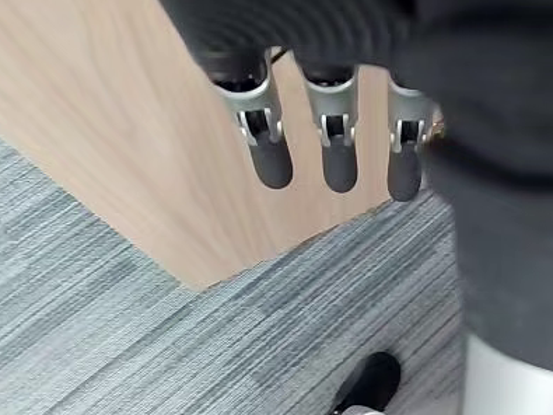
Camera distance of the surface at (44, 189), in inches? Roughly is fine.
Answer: 29 in.
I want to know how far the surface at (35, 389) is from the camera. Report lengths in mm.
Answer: 610 mm.
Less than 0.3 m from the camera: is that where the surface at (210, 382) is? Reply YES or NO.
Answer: NO.
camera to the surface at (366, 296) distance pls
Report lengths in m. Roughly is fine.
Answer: 0.60 m.
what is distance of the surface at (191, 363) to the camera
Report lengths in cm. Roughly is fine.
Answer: 59 cm.
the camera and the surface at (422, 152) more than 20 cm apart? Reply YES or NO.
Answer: NO.
